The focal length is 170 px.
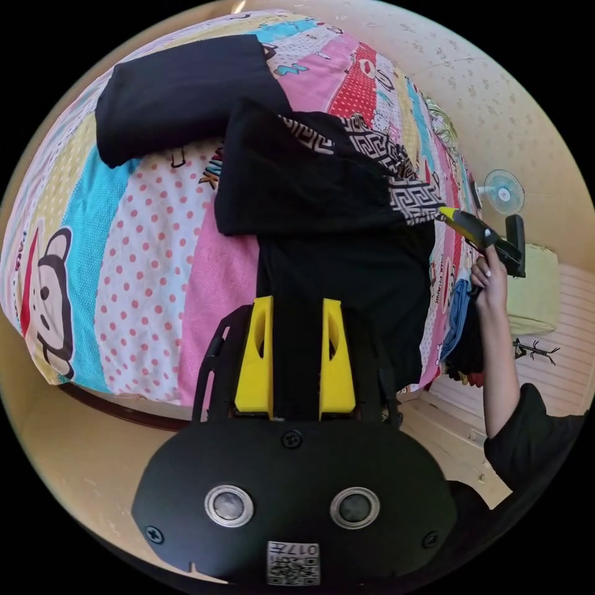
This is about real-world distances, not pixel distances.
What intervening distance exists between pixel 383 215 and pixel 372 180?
5.7cm

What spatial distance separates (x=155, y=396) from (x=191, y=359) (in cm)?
7.6

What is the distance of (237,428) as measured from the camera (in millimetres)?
48

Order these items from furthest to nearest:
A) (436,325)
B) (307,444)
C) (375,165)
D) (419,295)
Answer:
1. (436,325)
2. (419,295)
3. (375,165)
4. (307,444)

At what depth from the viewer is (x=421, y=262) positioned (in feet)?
1.005

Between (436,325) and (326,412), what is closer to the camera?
(326,412)

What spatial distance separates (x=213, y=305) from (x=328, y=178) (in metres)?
0.199

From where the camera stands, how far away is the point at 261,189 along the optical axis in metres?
0.149

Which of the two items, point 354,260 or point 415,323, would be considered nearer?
point 354,260

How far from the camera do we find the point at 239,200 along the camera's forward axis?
0.145 m

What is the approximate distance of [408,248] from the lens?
0.275m

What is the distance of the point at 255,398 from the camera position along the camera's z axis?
0.207 feet

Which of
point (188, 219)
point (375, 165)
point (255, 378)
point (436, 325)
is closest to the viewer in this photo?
point (255, 378)

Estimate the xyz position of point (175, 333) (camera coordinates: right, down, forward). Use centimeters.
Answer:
(-12.2, 2.9, 14.4)

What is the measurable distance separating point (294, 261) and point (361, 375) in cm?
14.4

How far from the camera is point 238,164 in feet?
0.434

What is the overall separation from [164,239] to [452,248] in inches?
29.38

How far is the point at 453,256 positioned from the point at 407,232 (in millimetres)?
407

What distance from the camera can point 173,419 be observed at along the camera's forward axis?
2.053ft

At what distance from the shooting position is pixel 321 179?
0.180m

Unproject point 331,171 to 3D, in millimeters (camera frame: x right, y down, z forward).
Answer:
(41, -169, 184)

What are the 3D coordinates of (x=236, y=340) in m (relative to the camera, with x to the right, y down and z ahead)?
(-0.033, 0.019, 0.087)

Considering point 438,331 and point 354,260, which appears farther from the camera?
point 438,331
